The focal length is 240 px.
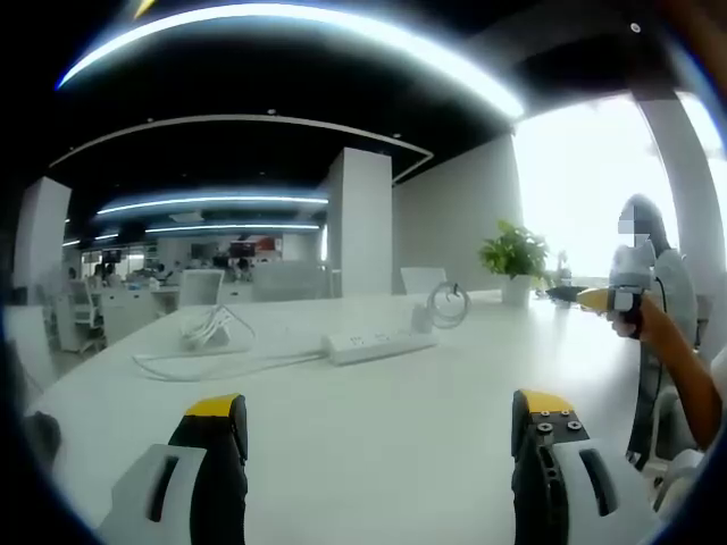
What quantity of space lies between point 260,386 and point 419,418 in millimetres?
184

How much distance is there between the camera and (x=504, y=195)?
2.198m

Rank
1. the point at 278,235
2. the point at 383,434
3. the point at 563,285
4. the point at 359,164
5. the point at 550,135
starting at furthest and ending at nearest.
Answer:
the point at 278,235, the point at 359,164, the point at 550,135, the point at 563,285, the point at 383,434

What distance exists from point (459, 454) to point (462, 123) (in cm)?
315.0

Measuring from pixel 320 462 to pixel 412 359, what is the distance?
234mm

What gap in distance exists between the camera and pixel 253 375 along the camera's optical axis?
0.272 metres

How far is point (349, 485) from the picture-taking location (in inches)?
4.71

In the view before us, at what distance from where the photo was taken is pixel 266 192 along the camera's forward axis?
3959 mm

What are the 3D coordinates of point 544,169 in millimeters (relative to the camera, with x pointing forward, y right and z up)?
(1734, 1705, 1141)

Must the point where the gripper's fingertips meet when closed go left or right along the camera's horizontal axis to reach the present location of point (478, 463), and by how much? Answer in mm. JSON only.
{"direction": "right", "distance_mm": 83}

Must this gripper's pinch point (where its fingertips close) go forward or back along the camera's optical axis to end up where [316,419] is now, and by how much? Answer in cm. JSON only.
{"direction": "forward", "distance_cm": 7.3}

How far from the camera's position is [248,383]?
24.9 cm

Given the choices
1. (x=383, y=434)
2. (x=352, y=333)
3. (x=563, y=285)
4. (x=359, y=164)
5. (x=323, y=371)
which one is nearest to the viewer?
(x=383, y=434)

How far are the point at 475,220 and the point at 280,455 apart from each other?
2.928m

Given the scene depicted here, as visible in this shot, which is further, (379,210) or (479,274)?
(379,210)

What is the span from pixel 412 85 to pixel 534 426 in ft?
9.185

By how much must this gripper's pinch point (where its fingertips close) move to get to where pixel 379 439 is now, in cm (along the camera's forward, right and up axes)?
(4.8, 0.8, -8.0)

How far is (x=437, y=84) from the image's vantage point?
69.15 inches

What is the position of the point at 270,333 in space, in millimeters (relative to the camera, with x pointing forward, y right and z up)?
(433, -199, -95)

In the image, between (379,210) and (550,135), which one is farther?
(379,210)

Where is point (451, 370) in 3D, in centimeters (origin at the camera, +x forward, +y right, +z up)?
(31.0, 11.0, -12.1)

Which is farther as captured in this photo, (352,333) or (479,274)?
(479,274)

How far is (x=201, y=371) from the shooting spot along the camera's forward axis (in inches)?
9.55

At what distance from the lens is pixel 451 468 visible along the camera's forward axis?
0.132 meters

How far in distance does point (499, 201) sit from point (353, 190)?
1.905 m

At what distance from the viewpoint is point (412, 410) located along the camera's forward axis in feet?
0.715

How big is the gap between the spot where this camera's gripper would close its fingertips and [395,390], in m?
0.159
